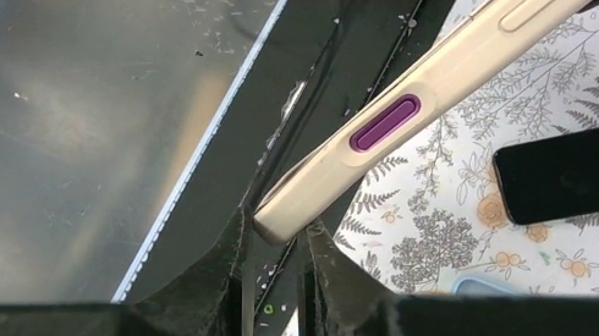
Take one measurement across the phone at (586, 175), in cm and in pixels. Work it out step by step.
Actual size ≈ 7.0 cm
Edges: (578, 133), (594, 212)
Apparent size = √((594 − 578)² + (212 − 133)²) = 81 px
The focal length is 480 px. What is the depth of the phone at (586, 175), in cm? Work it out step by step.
Distance = focal length × actual size / apparent size = 480 × 7.0 / 81 = 41.5 cm
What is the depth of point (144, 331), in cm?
4.0
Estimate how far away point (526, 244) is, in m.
0.41
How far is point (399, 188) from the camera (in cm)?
44.2
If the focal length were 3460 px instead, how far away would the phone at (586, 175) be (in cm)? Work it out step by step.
Distance = focal length × actual size / apparent size = 3460 × 7.0 / 81 = 299.0 cm
